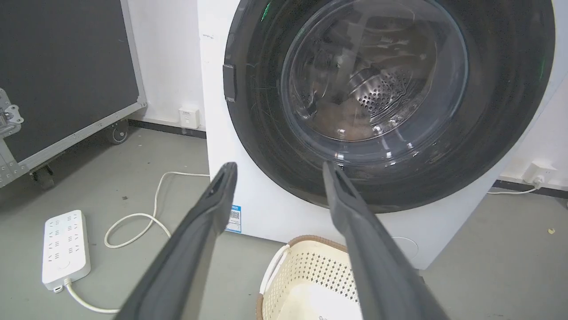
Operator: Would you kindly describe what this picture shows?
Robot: A gripper's two dark fingers reach toward a white front-loading washing machine, with a cream perforated basket and a white power strip on the grey floor and a dark wheeled case to the left.
Operator: What's the z-distance of point (318, 149) from the camera? Tell me briefly.
Robot: The camera is 47.5 cm from point (318, 149).
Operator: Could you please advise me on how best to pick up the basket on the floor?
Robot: Grip it by its rim or handle.
Operator: The point near (390, 88) and the black wheeled case near (67, 67): which is further from the camera? Tell me briefly.
Robot: The black wheeled case.
